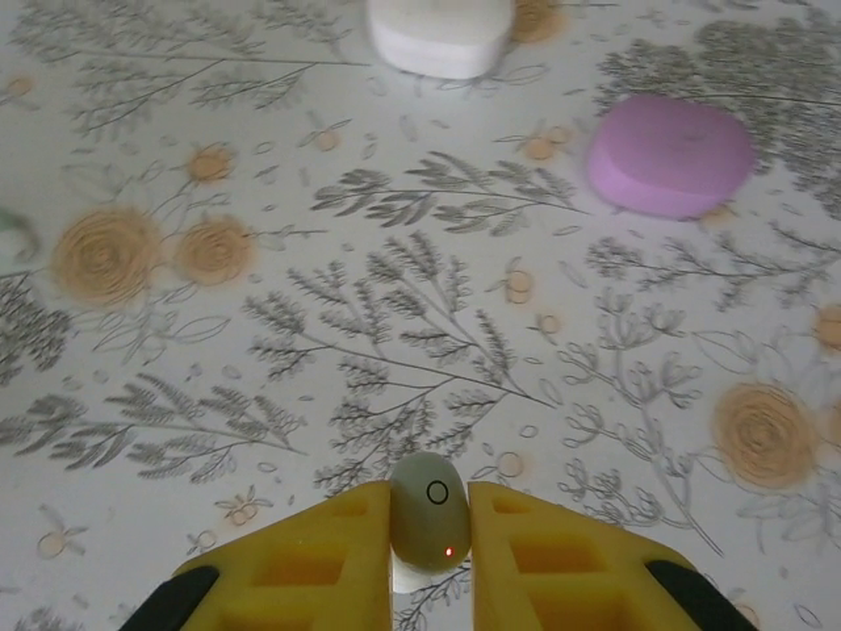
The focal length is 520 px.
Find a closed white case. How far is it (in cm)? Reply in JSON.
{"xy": [438, 33], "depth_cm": 20.1}
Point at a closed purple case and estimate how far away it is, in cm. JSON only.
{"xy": [670, 151], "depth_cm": 18.8}
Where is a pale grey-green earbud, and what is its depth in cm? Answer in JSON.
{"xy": [429, 514], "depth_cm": 8.9}
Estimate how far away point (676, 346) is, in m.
0.198
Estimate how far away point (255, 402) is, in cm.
18.7
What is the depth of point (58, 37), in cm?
22.2
